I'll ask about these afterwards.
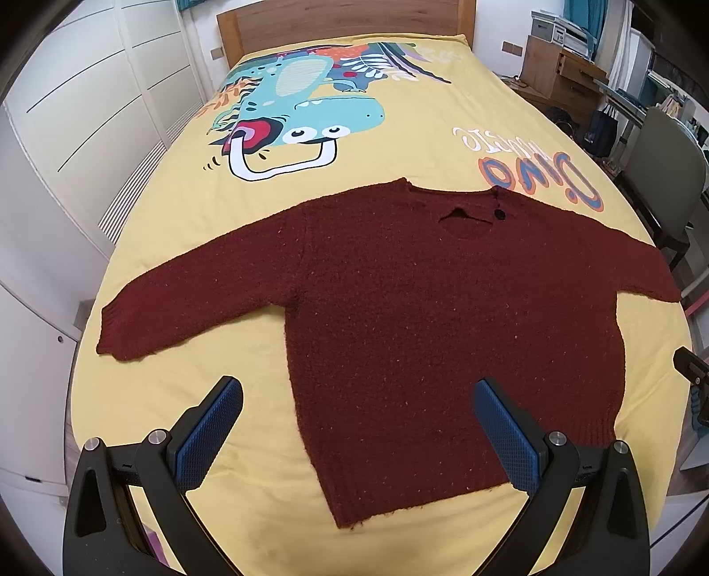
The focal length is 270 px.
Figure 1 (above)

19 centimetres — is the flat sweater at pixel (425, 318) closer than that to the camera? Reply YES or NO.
NO

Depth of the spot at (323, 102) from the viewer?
Close to 71 centimetres.

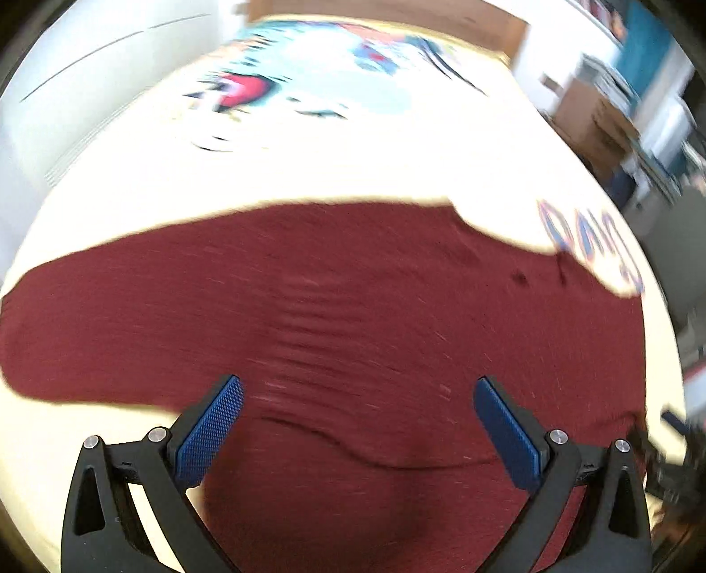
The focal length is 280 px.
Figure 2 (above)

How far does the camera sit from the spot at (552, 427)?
The spot at (552, 427) sits about 17 centimetres away.

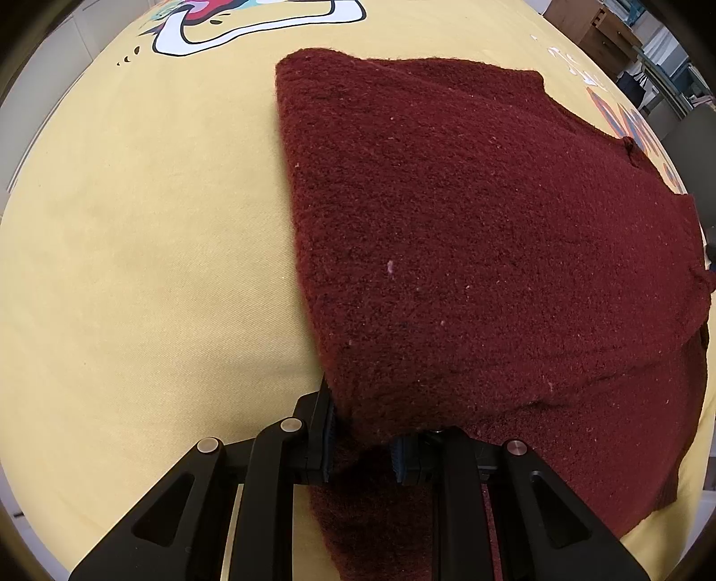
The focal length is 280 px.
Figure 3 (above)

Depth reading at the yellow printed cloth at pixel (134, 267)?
Its depth is about 10 centimetres.

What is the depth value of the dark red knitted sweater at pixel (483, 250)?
I'd say 10 centimetres.

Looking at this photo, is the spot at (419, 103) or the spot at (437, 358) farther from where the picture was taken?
I think the spot at (419, 103).

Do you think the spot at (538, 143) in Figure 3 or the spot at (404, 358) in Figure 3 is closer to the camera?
The nearer one is the spot at (404, 358) in Figure 3.

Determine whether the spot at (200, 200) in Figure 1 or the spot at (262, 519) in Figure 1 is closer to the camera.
The spot at (262, 519) in Figure 1 is nearer the lens.

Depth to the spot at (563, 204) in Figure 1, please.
Around 45 centimetres.

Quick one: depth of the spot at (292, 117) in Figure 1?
It's roughly 67 centimetres from the lens.

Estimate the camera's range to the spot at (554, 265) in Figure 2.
The spot at (554, 265) in Figure 2 sits about 27 centimetres away.

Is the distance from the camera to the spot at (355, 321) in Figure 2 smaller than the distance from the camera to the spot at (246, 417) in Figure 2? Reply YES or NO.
NO

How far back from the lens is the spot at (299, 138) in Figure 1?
57 centimetres, roughly.

